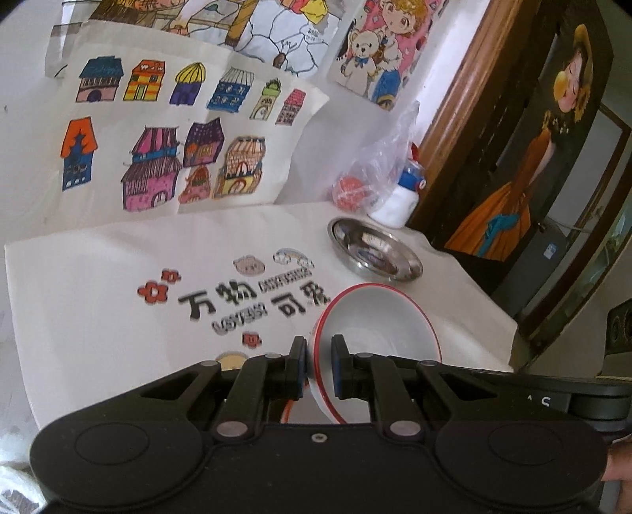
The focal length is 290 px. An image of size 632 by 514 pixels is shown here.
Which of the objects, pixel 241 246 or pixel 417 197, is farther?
pixel 417 197

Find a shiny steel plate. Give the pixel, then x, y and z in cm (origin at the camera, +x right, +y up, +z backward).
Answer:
[375, 251], at (9.9, 3.6, -50.2)

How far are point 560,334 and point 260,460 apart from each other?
6.181 feet

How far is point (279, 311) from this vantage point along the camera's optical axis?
1.022ft

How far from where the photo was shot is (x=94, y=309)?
206 millimetres

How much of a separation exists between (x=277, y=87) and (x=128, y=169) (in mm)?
227

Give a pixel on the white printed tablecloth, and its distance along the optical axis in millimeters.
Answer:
[99,285], 227 millimeters

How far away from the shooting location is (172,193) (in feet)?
1.147

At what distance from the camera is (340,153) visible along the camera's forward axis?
56.4 cm

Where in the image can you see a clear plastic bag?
[379,169]

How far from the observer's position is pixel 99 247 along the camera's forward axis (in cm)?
25.9

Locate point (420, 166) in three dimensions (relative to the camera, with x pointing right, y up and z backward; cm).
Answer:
(22.6, 23.4, -59.5)

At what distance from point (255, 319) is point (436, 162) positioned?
58.5 cm

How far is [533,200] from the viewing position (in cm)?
104.6

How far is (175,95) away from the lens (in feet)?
0.849

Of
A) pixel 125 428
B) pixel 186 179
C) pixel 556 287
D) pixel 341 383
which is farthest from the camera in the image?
pixel 556 287

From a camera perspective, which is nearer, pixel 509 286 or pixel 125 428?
pixel 125 428

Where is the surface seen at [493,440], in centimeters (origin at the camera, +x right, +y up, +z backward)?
(3.9, -3.7, -4.8)

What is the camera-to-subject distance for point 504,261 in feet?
4.322

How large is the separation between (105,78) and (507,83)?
3.100 feet
